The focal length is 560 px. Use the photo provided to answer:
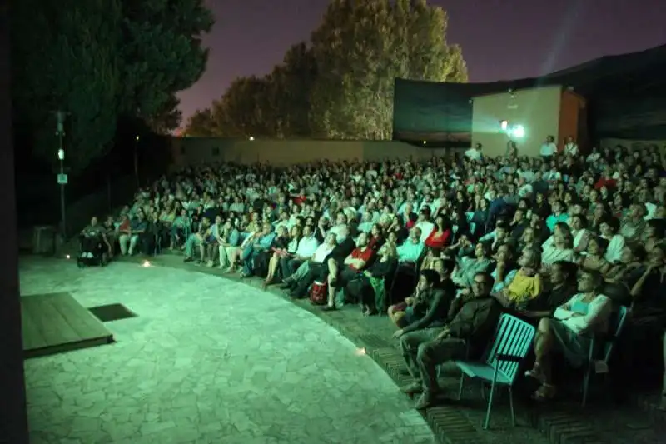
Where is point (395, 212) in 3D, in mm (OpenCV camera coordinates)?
(1197, -177, 10719)

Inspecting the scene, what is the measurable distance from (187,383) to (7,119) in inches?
169

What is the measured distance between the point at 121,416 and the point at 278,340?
228cm

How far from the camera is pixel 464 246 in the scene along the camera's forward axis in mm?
7594

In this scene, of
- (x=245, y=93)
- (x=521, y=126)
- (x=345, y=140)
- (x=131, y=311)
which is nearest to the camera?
(x=131, y=311)

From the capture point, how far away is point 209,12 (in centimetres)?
2152

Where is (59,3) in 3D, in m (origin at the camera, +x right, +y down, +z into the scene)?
(-7.61, -6.07, 15.46)

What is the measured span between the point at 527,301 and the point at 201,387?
3228 millimetres

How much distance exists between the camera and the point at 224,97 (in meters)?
44.9

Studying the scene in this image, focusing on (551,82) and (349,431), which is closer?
(349,431)

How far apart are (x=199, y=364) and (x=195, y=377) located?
0.36 metres

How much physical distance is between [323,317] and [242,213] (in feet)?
20.1

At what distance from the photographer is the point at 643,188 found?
27.5ft

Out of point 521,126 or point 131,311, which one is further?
point 521,126

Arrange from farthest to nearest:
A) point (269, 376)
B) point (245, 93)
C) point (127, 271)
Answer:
point (245, 93) → point (127, 271) → point (269, 376)

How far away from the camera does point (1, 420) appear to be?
4.76 feet

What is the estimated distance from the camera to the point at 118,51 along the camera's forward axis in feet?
60.5

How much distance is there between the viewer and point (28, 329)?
6.56 meters

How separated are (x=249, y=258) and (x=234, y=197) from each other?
13.9 ft

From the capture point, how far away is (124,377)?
543 centimetres

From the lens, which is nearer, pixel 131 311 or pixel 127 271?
pixel 131 311

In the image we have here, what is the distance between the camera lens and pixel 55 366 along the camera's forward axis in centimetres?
570

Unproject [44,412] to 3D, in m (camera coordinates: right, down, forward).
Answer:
(-2.43, 1.60, 4.67)
